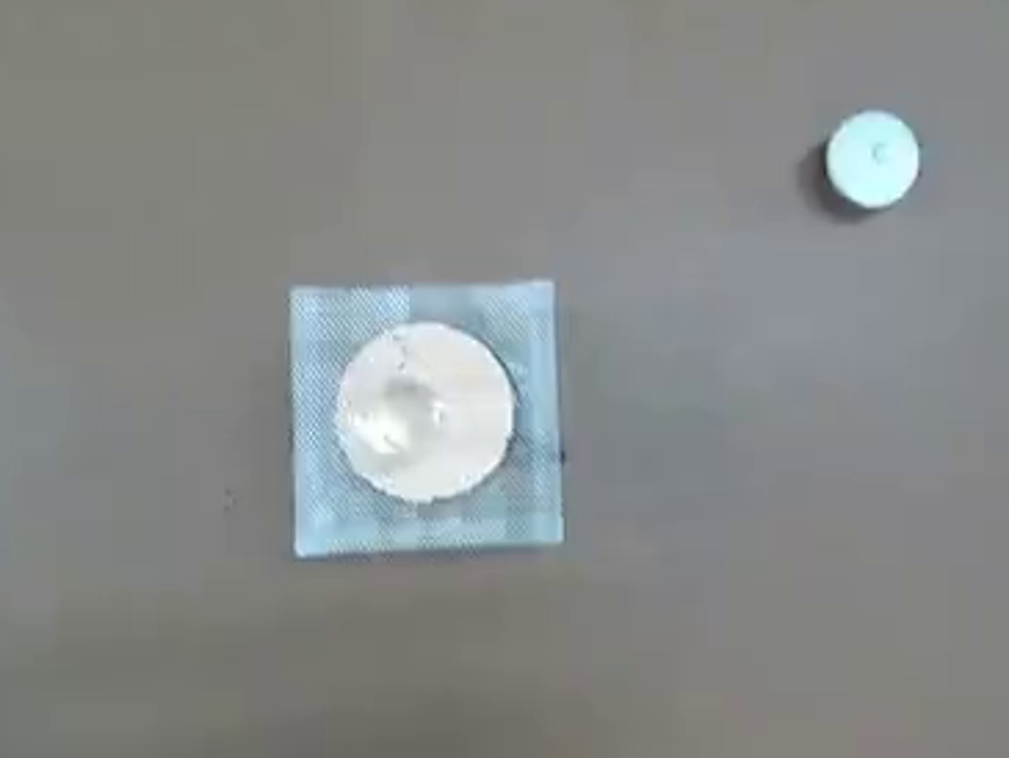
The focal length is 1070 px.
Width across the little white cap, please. The little white cap is approximately 5.4 centimeters in width.
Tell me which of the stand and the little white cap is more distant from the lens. Looking at the stand and the little white cap, the one further back is the little white cap.
